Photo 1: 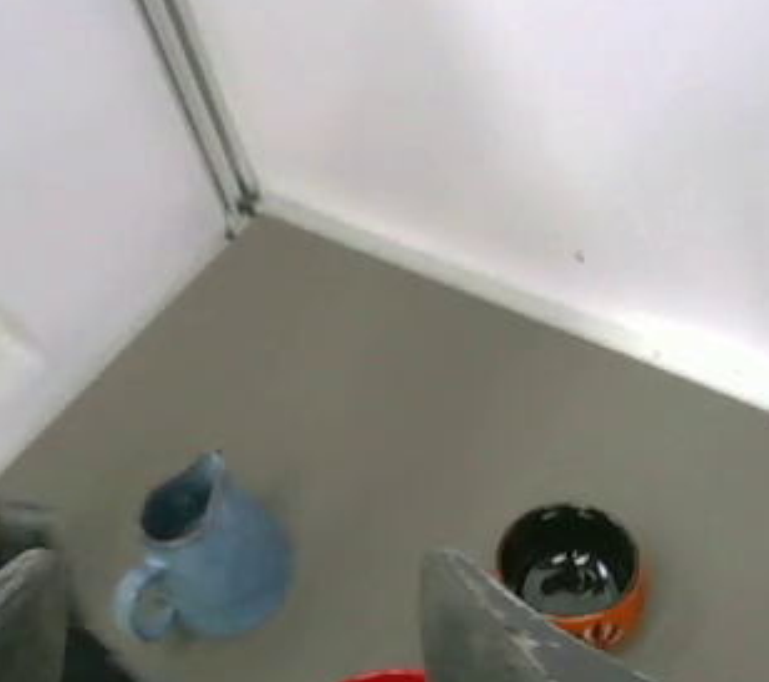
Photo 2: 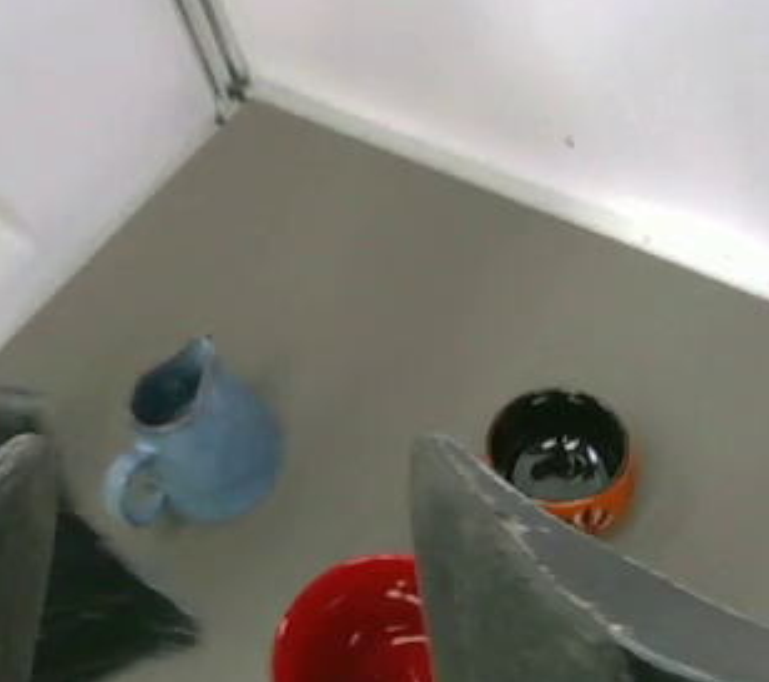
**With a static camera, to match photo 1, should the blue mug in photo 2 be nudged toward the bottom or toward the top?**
Toward the bottom.

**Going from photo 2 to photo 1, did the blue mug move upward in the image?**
No.

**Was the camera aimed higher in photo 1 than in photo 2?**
Yes.

